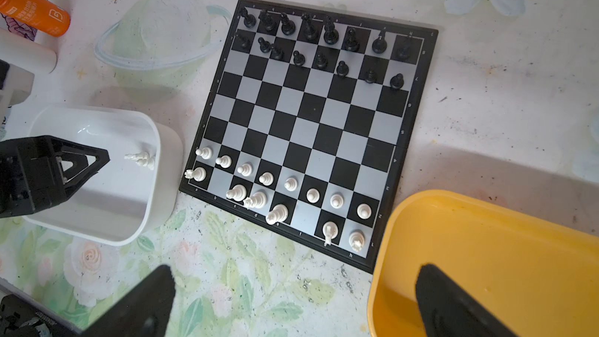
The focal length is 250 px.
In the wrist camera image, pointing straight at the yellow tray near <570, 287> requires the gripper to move down.
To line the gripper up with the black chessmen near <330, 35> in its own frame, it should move 2.0 inches to the right and 1.9 inches up.
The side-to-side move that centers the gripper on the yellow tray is 11.2 inches to the right.
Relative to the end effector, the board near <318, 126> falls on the right.
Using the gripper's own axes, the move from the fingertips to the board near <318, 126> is 1.3 inches to the right, 2.0 inches down and 9.2 inches forward.
